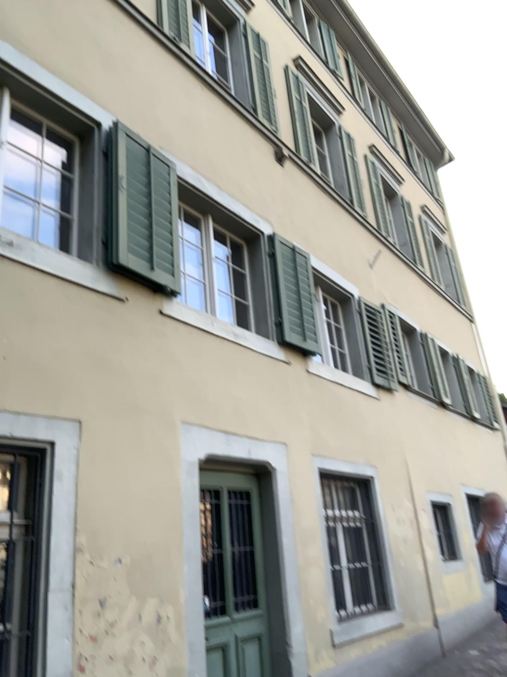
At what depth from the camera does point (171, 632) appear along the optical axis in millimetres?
3504

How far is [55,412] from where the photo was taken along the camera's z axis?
10.8ft

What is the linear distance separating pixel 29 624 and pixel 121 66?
4086 mm

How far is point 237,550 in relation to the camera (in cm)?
454

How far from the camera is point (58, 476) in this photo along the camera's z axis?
125 inches

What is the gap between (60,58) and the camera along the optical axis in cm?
428

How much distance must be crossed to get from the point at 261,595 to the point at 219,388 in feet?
5.57

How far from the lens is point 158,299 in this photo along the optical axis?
14.0ft

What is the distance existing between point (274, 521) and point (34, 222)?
9.90 feet

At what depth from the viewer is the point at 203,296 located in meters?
4.82

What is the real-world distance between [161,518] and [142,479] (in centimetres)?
29

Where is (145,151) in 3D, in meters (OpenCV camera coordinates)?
(-0.87, -1.48, 4.53)

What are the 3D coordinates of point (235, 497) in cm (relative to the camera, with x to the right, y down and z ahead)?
(-16, 132, 468)

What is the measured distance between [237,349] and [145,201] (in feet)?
4.82

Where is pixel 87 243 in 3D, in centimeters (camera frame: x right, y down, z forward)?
(-118, -66, 402)

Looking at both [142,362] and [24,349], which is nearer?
[24,349]

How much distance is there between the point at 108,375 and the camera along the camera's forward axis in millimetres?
3678

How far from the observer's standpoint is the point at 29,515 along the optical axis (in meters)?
3.15

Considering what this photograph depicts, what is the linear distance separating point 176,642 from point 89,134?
370 cm
